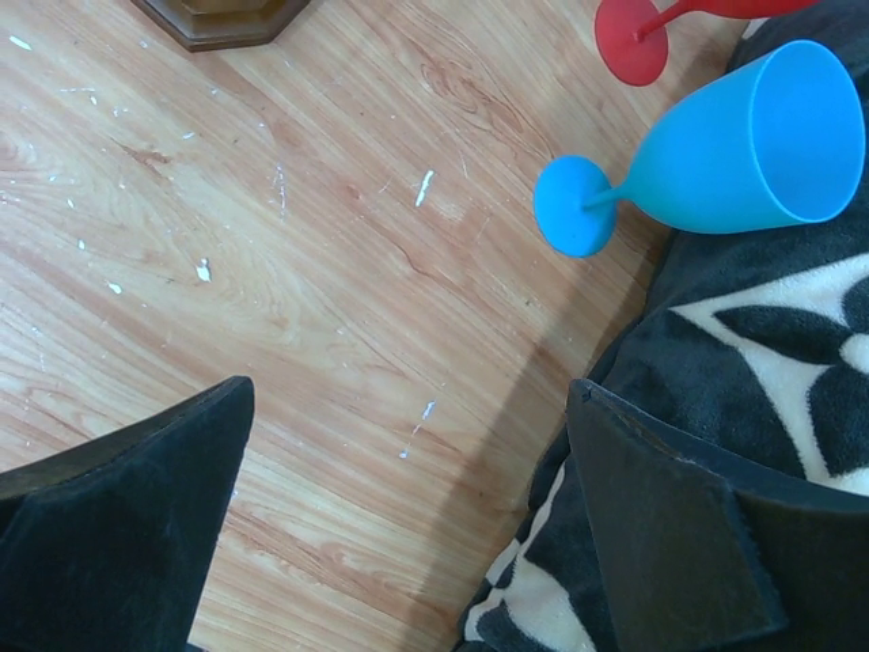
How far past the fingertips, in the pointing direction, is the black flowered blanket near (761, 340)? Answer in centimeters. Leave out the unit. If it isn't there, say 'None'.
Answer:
7.8
